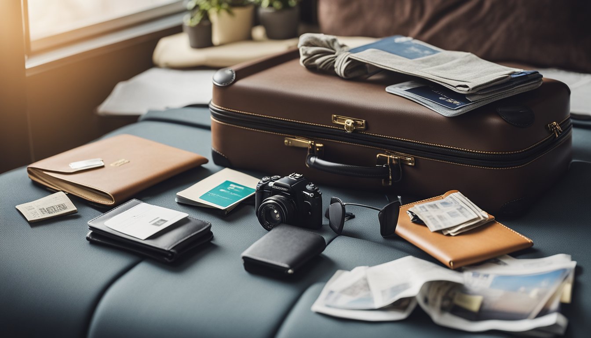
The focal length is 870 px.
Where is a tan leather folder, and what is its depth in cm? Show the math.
Position in the image: (117, 168)
Opposite edges: (30, 177), (206, 159)
Apparent size = √((206 - 30)² + (177 - 159)²) = 177 px
True size ≈ 26.1 cm
Distance = focal length × true size / apparent size = 870 × 26.1 / 177 = 128.3 cm
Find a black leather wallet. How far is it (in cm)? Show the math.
Position in the image: (156, 242)
Opposite edges: (89, 229), (210, 240)
Apparent size = √((210 - 89)² + (240 - 229)²) = 121 px
True size ≈ 15.6 cm
Distance = focal length × true size / apparent size = 870 × 15.6 / 121 = 112.2 cm
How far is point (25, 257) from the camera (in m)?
1.108
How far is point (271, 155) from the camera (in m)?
1.314
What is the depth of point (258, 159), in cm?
132.8
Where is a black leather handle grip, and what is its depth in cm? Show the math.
Position in the image: (348, 168)
Opposite edges: (305, 162), (395, 180)
Apparent size = √((395 - 305)² + (180 - 162)²) = 92 px
True size ≈ 12.8 cm
Distance = focal length × true size / apparent size = 870 × 12.8 / 92 = 121.0 cm
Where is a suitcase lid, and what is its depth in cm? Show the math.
Position in the image: (389, 109)
Opposite edges: (214, 85), (563, 121)
Apparent size = √((563 - 214)² + (121 - 85)²) = 351 px
True size ≈ 49.4 cm
Distance = focal length × true size / apparent size = 870 × 49.4 / 351 = 122.4 cm
